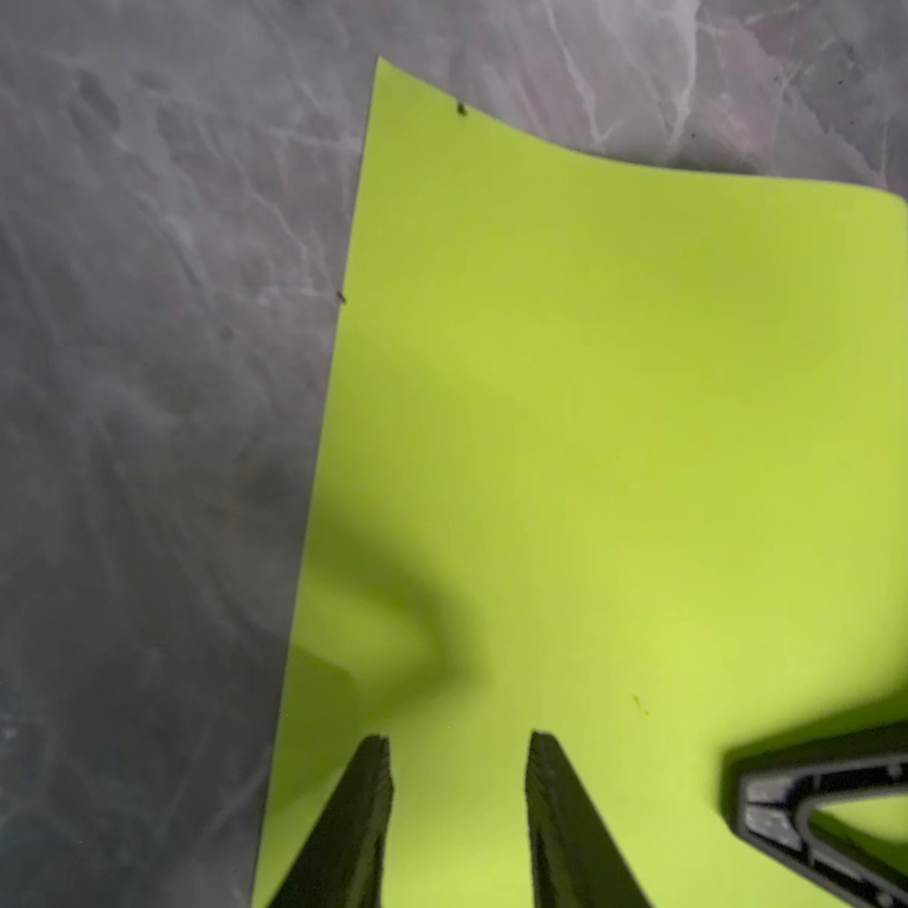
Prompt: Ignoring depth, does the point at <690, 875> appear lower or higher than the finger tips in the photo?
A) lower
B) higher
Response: A) lower

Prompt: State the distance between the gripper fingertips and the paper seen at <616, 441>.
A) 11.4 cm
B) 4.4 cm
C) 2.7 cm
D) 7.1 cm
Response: D) 7.1 cm

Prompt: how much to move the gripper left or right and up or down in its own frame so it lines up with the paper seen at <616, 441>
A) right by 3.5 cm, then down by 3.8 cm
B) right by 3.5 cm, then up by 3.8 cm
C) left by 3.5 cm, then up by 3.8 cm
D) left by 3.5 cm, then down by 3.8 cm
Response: B) right by 3.5 cm, then up by 3.8 cm

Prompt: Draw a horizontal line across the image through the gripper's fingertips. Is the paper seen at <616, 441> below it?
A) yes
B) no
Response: B) no

